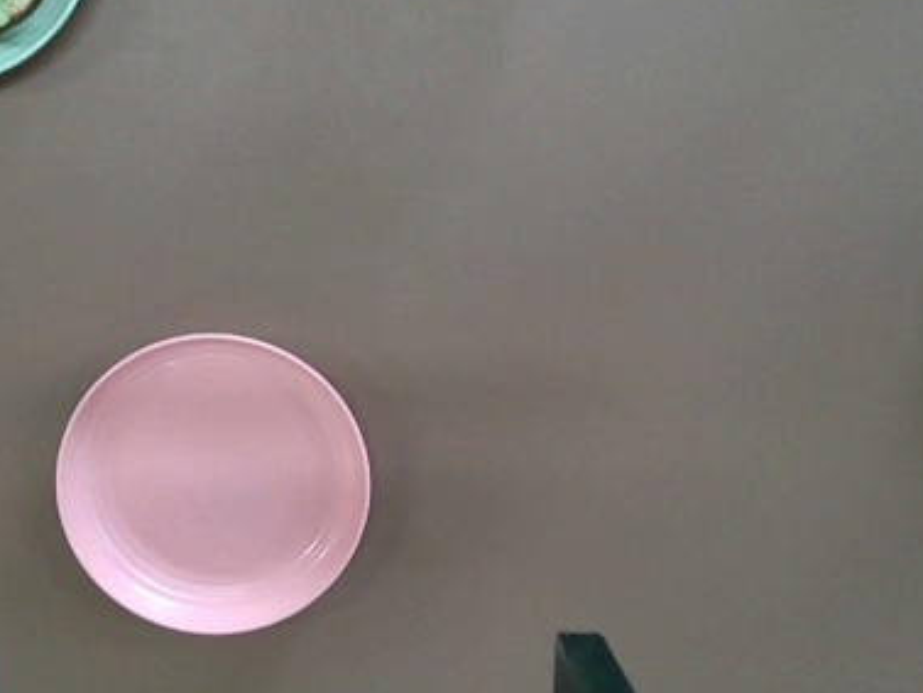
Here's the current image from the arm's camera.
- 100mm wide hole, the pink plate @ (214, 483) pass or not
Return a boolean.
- false
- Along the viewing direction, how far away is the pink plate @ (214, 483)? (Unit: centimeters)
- 62.3cm
